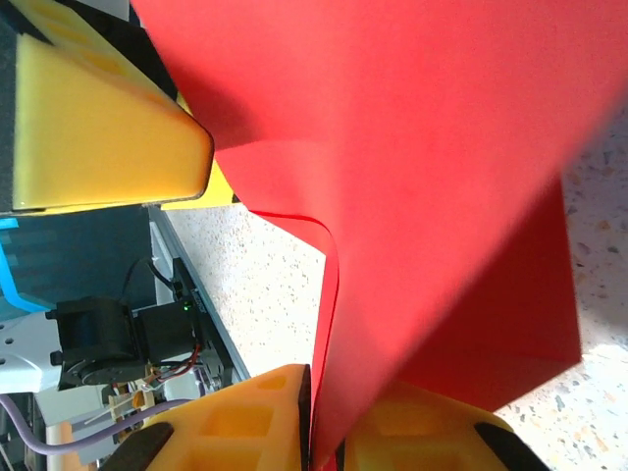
Seen from the camera, the point at (x=190, y=322) lies at a depth of 44 cm.
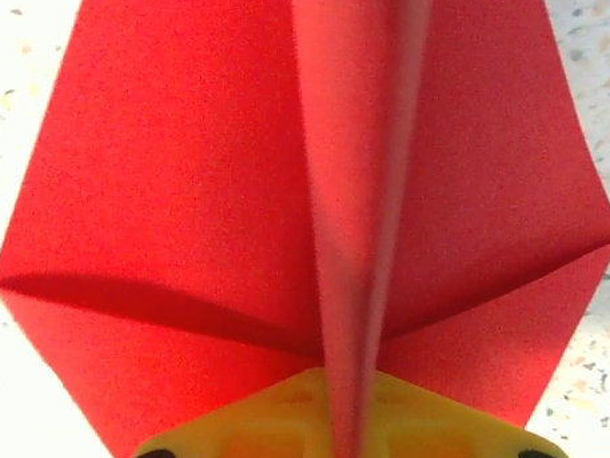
Seen from the camera, the point at (x=553, y=365) lies at a depth of 9 cm.
